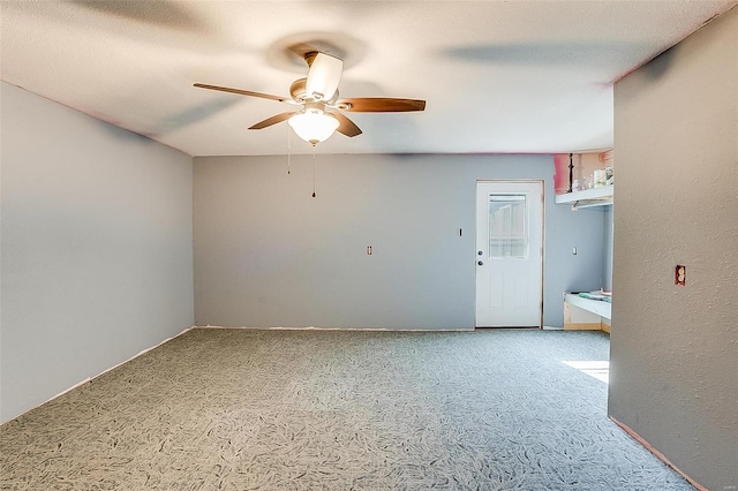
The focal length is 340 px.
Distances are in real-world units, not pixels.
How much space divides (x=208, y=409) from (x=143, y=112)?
8.15ft

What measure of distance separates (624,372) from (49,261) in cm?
423

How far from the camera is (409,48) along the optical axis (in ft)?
6.26

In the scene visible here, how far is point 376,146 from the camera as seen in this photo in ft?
13.3

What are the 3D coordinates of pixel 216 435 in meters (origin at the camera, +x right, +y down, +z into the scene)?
(-0.98, 1.22, 2.19)

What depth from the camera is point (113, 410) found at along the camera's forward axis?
2486 mm

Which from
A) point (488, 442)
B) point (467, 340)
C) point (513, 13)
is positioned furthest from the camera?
point (467, 340)

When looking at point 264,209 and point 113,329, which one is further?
point 264,209

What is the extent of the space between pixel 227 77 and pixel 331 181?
228cm

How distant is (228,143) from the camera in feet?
12.8

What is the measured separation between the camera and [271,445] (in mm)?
2090

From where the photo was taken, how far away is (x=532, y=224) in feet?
14.8

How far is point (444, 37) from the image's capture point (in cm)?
180

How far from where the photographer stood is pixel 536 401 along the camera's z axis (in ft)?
8.62

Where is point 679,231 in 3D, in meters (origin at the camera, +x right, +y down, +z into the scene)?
(1.67, -0.08, 1.83)

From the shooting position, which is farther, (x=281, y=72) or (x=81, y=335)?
(x=81, y=335)

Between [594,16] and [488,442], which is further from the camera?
[488,442]

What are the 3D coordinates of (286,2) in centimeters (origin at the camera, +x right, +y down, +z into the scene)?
(-37, -110, 154)

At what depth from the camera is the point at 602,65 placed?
2088 mm

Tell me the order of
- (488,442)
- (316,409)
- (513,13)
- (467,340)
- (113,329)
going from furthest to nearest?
(467,340)
(113,329)
(316,409)
(488,442)
(513,13)

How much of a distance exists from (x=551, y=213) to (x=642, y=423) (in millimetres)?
2893

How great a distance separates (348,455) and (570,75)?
109 inches

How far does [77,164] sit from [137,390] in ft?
6.42
